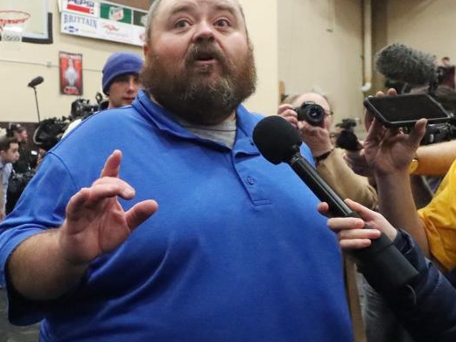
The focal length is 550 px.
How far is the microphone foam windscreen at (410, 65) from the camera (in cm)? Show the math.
Edges: (374, 59), (437, 72)
Real size ~ 26.0 cm
Size in the image = sqrt((437 - 374)**2 + (72 - 59)**2) = 64 px
Distance = focal length * real size / size in the image = 550 * 26.0 / 64 = 223.4 cm
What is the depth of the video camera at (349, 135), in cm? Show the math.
Edges: (349, 118), (349, 151)
Real size ~ 10.2 cm
Size in the image = 151 - 118 = 33 px
Distance = focal length * real size / size in the image = 550 * 10.2 / 33 = 170.0 cm
